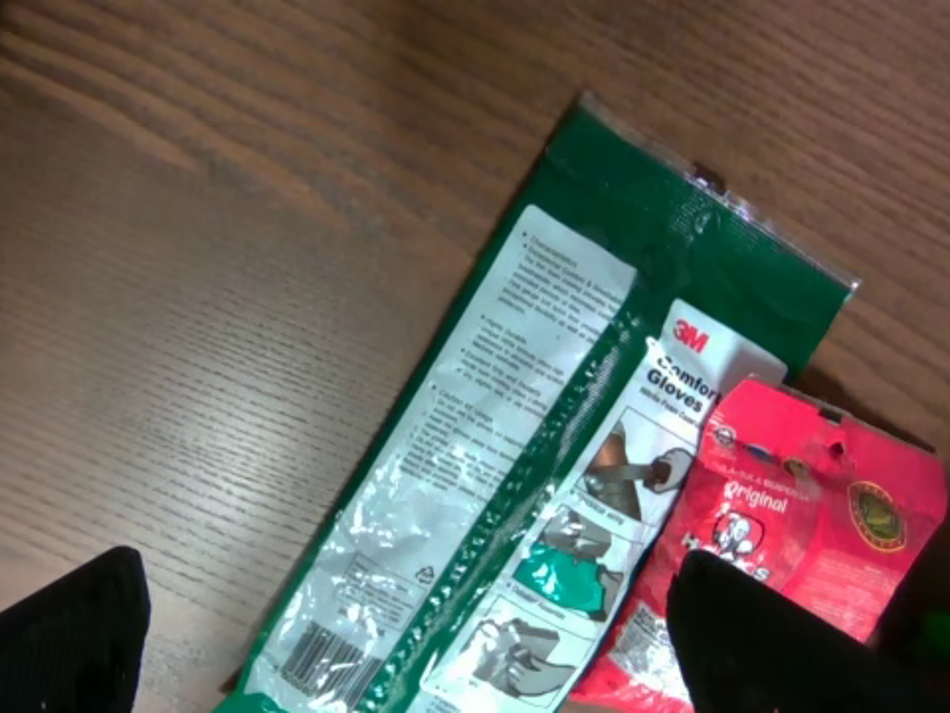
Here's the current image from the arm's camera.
- Which of the packet near <634, 300> or the barcode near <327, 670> survives longer if the picture is cropped downward from its top?
= the barcode
- Splitting the photo down the middle, which half would be safe to throw away if the part of the red snack bag near <810, 502> is needed, left or right?
= left
- Suppose the image were accidentally flipped horizontally. Would the barcode then show up to the left or right of the packet near <634, 300>?
= right
- Is the list [the packet near <634, 300>, the barcode] already sorted by image x from largest to smallest, with x growing rightward?
= yes
